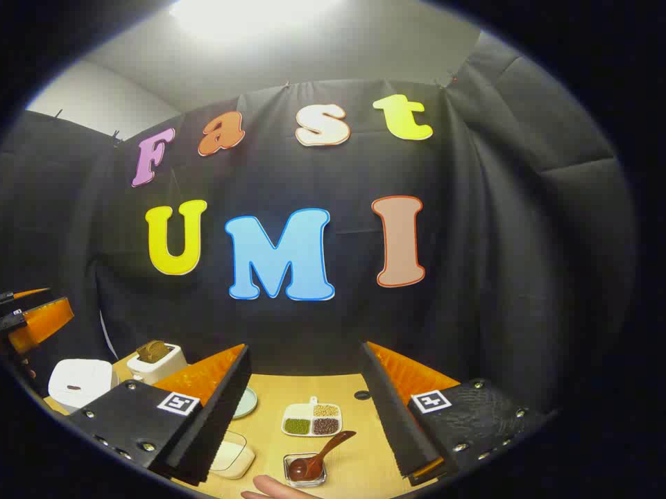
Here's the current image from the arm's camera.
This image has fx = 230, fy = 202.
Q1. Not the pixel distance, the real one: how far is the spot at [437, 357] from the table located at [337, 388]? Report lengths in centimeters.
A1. 37.0 centimeters.

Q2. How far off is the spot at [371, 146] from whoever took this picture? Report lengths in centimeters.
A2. 69.3 centimeters.

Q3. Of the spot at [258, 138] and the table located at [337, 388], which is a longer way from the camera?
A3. The spot at [258, 138].

